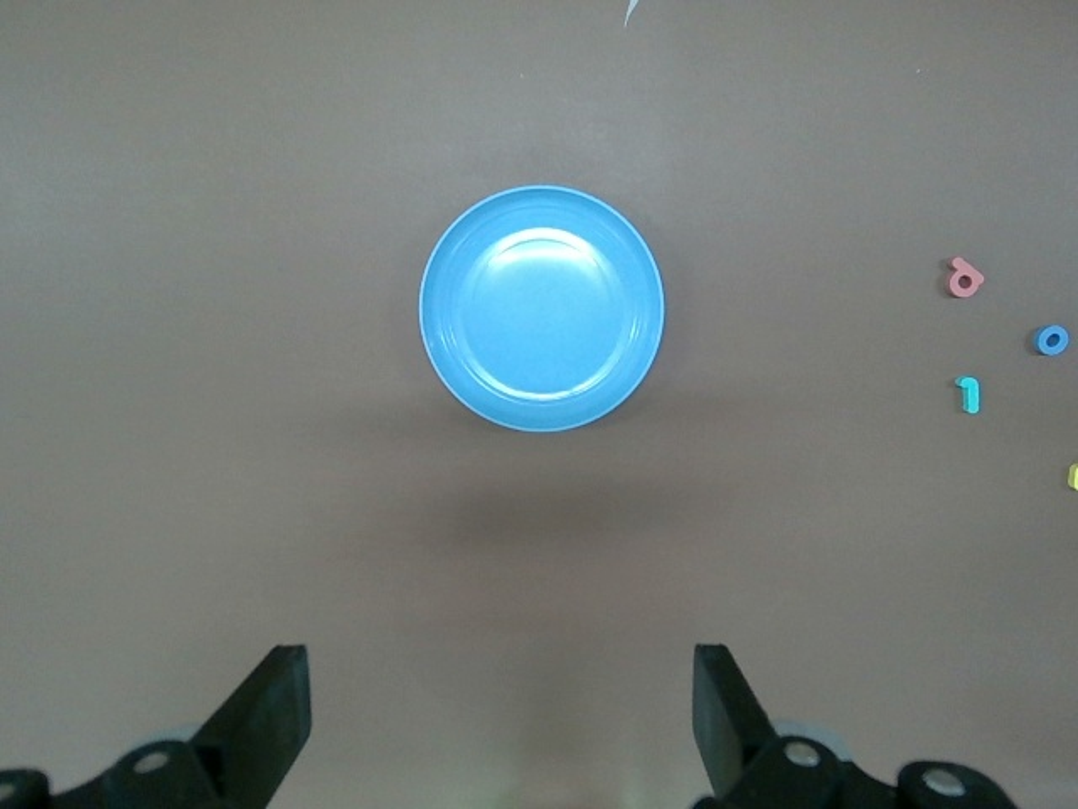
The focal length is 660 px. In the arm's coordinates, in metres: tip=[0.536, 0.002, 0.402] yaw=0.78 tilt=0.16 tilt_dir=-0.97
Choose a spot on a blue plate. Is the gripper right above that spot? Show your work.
Blue plate: pixel (541, 309)
Spot straight below the gripper: (545, 369)
Offset right in the image ≈ -0.003 m
Offset up in the image ≈ 0.049 m
Image right, in the arm's axes = (cos(yaw), sin(yaw)) = (cos(0.78), sin(0.78)) = (0.711, 0.703)
Image up, in the arm's axes = (-sin(yaw), cos(yaw)) = (-0.703, 0.711)
Move = offset right * image right + offset up * image up = -0.003 * (0.711, 0.703) + 0.049 * (-0.703, 0.711) = (-0.037, 0.033) m
Goal = tip + move = (0.536, 0.002) + (-0.037, 0.033) = (0.499, 0.035) m
Length of the move = sqrt((-0.037)^2 + 0.033^2) = 0.050 m
Lined up (within 0.02 m)? 0.050 >= 0.02, so no
